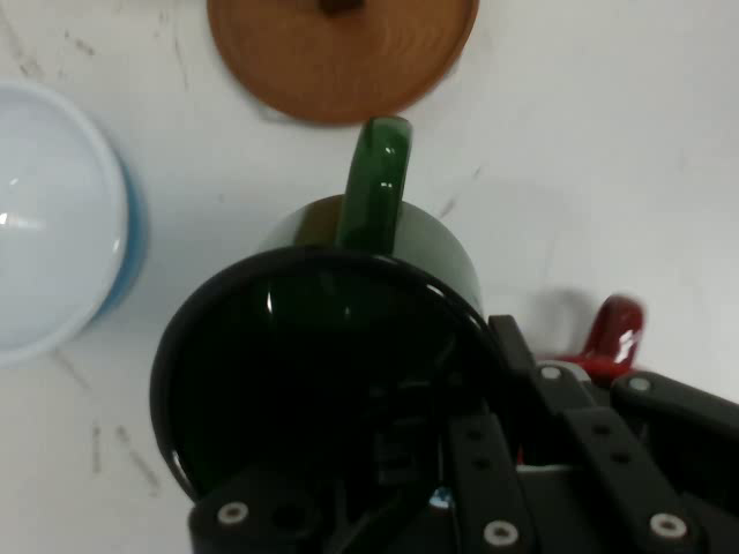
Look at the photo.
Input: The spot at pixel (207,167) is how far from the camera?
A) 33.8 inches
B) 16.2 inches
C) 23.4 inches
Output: B) 16.2 inches
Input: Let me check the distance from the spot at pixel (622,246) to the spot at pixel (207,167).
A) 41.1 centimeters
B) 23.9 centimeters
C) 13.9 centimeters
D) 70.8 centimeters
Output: B) 23.9 centimeters
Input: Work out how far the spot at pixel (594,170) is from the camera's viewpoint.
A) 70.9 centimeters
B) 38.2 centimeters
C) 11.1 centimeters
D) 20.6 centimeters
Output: B) 38.2 centimeters
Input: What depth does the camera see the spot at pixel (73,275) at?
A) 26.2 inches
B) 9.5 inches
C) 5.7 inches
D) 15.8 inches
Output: D) 15.8 inches
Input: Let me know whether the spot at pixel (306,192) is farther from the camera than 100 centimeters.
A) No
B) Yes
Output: A) No
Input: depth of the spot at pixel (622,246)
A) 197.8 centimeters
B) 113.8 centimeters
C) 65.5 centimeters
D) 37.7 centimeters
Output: D) 37.7 centimeters
